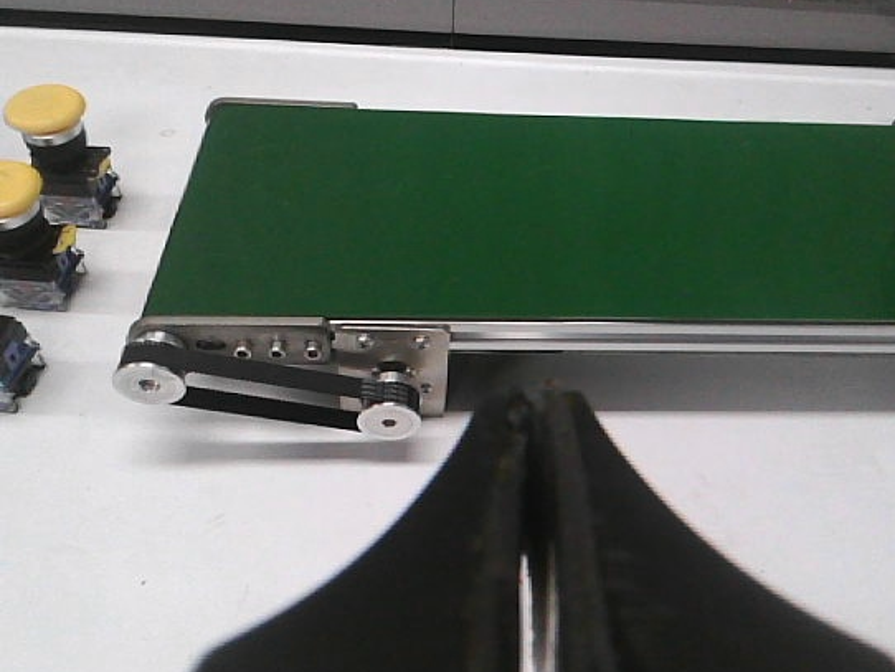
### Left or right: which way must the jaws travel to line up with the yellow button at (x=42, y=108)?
Horizontally, the yellow button at (x=42, y=108) is offset from the gripper to the left.

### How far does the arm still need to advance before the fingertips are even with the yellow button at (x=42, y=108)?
The fingertips would come level with the yellow button at (x=42, y=108) after a forward move of 323mm.

